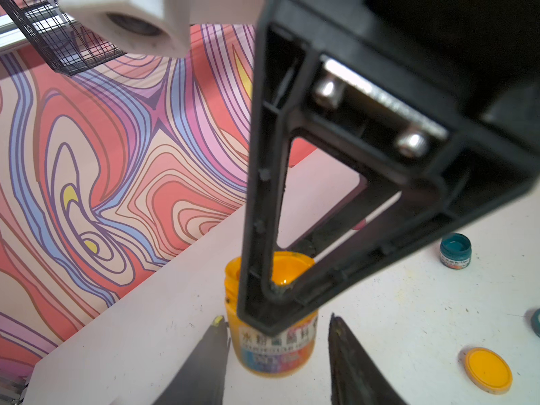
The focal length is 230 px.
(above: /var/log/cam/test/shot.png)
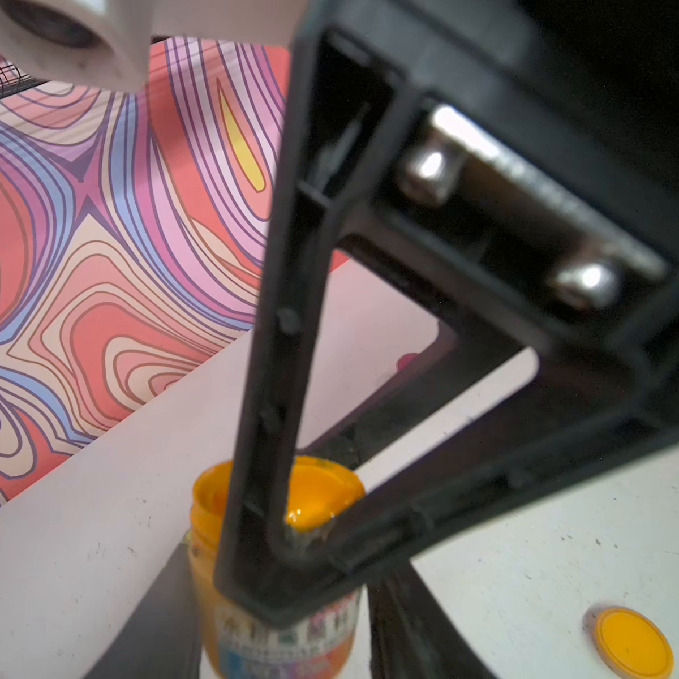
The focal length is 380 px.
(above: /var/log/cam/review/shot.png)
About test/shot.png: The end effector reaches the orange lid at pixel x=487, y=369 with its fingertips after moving 20.2 centimeters right, 14.5 centimeters down and 6.2 centimeters forward.
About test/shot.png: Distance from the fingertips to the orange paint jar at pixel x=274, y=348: 1.7 centimeters.
